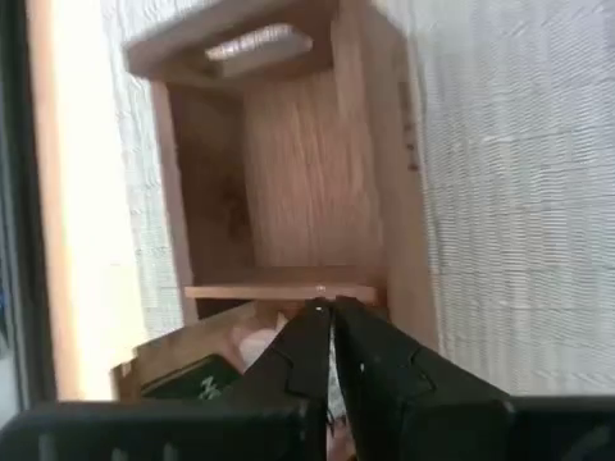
- From the camera's point of view, which is nearer: pixel (474, 103) or pixel (76, 314)?
- Pixel (474, 103).
- From the camera's point of view, which is nearer: pixel (214, 195) or pixel (370, 194)?
- Pixel (370, 194).
- If I'm looking through this camera, how far away is pixel (311, 273)?
- ~147 millimeters.
- Checking: how far is pixel (487, 85) from my camera right now?
- ~136 millimeters.
- Quick one: depth of pixel (523, 173)?
- ~134 millimeters.
